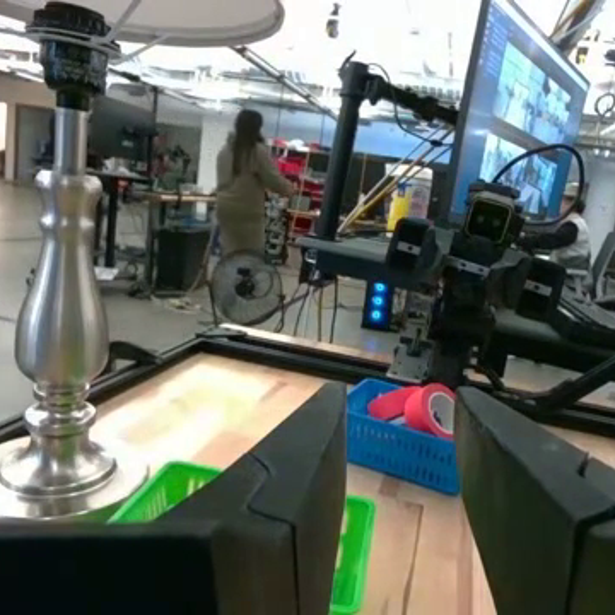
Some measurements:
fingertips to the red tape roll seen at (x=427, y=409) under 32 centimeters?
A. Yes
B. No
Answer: B
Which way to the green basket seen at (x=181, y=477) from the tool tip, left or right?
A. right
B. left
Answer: B
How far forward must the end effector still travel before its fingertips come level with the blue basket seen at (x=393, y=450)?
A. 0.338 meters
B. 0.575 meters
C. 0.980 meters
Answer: A
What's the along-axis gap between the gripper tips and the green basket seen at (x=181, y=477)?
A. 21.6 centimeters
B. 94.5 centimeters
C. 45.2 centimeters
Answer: A
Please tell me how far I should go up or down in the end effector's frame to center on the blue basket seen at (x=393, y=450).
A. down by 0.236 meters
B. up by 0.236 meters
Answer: A
